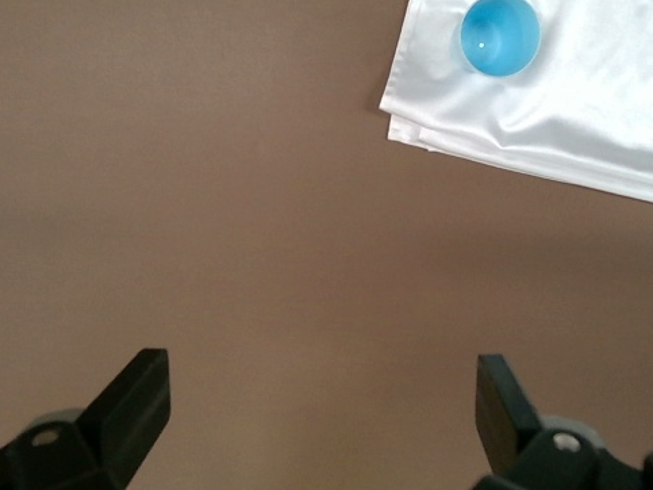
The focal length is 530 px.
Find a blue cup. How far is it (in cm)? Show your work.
Location: (502, 37)
Endpoints: (460, 34), (540, 34)
Size in the image = 540 - 460 = 80 px
True size ~ 7.4 cm
Distance = focal length * true size / size in the image = 530 * 7.4 / 80 = 49.0 cm
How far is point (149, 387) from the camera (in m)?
0.14
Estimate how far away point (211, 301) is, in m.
0.61
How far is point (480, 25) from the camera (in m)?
0.50
